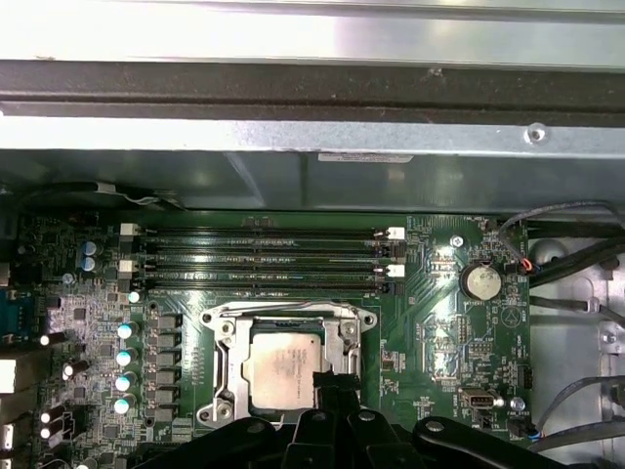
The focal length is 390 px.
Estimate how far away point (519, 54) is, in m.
0.26
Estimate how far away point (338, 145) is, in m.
0.08
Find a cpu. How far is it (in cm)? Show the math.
Location: (283, 370)
Opposite edges: (282, 332), (282, 409)
Size in the image = 409 - 332 = 77 px
True size ≈ 4.3 cm
Distance = focal length · true size / size in the image = 390 · 4.3 / 77 = 21.8 cm
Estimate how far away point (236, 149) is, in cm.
8.1
